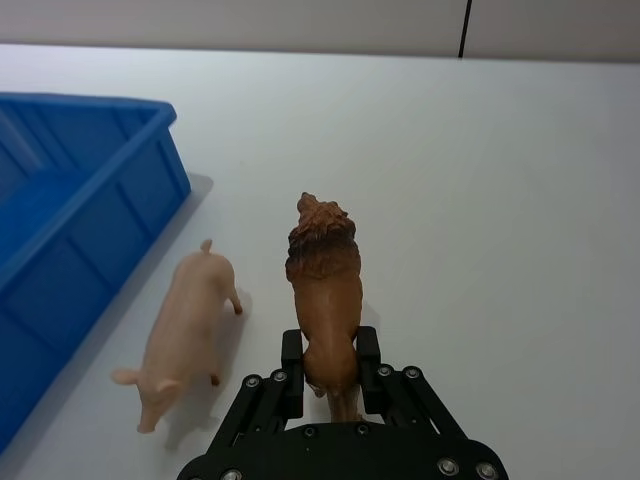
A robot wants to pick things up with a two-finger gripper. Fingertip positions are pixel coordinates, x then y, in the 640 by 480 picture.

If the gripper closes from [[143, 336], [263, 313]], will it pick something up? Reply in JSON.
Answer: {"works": true}

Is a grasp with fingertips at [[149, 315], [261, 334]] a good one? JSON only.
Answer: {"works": true}

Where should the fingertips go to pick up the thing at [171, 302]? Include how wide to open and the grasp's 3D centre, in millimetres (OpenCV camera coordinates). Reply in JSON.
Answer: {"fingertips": [[147, 332], [253, 342]], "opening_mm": 62, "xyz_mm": [-65, 53, 214]}

